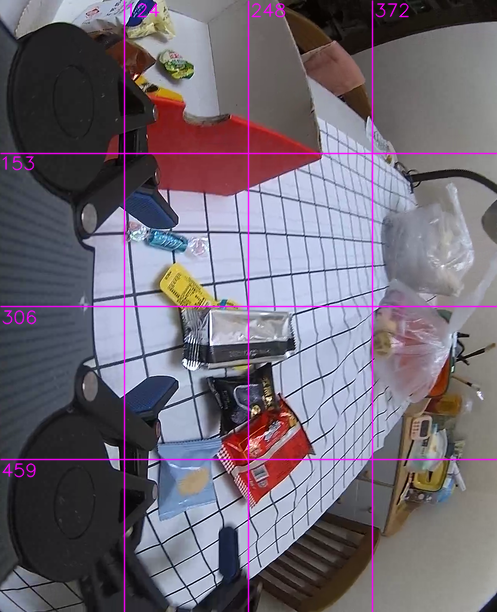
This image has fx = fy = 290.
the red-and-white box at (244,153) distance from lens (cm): 17.3
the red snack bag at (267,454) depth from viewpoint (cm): 26.0
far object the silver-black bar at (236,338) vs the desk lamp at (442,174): desk lamp
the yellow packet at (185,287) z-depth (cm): 22.0
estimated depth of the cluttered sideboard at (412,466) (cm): 67.7
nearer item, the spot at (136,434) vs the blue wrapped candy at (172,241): spot at (136,434)
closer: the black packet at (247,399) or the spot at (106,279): spot at (106,279)
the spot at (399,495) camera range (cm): 71.7
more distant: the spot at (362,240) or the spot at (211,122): spot at (362,240)
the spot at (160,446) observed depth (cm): 20.3
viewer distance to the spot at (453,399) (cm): 65.6
